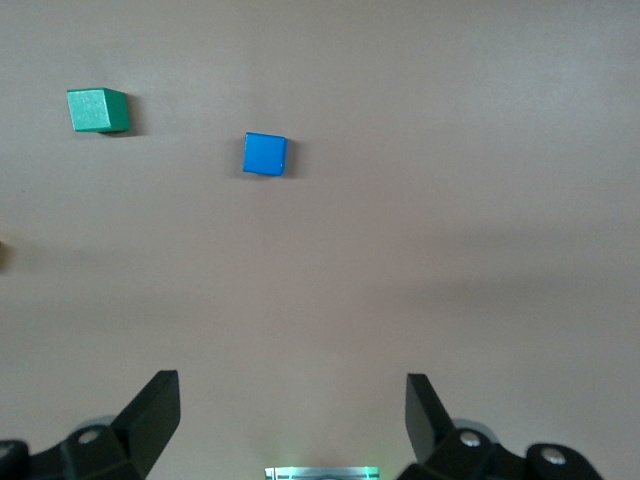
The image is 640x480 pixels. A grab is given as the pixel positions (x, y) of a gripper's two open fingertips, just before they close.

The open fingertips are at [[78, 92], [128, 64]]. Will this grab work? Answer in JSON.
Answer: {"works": false, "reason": "finger_hits_object"}

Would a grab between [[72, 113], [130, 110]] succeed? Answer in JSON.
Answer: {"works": true}

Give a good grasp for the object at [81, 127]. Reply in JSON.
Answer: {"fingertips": [[102, 78], [105, 144]]}

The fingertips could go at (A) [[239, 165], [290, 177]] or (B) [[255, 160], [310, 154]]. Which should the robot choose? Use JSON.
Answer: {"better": "A", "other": "finger_hits_object"}

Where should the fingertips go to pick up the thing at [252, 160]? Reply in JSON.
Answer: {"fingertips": [[240, 151], [294, 158]]}

